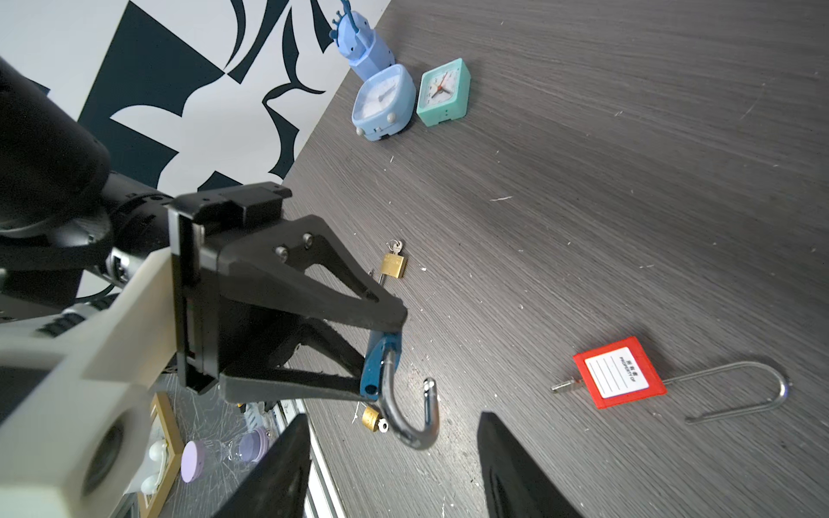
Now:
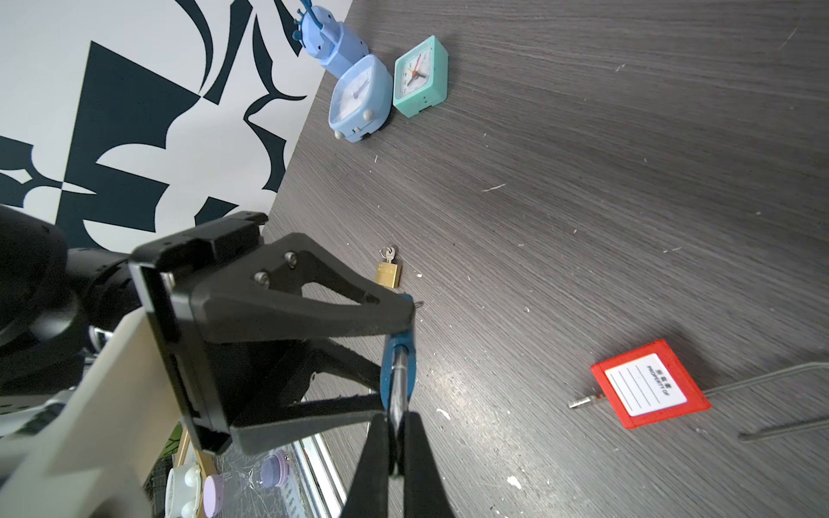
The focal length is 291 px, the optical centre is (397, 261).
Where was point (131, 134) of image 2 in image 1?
[150, 97]
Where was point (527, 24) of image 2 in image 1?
[544, 64]
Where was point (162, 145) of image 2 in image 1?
[179, 113]
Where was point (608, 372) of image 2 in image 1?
[587, 361]
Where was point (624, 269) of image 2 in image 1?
[607, 278]
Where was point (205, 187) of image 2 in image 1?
[213, 161]
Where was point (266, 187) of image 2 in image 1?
[272, 171]
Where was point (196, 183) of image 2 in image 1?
[205, 156]
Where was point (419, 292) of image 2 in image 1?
[422, 285]
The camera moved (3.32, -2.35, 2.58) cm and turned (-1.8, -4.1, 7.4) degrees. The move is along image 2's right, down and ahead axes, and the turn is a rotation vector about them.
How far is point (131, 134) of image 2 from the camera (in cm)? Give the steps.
In image 1: (150, 97)
Lens distortion: small, but non-square pixels can throw off triangulation
Estimated depth ~ 48.5 cm
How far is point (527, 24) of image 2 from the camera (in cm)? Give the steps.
In image 1: (544, 64)
Lens distortion: small, but non-square pixels can throw off triangulation
Estimated depth ~ 28.5 cm
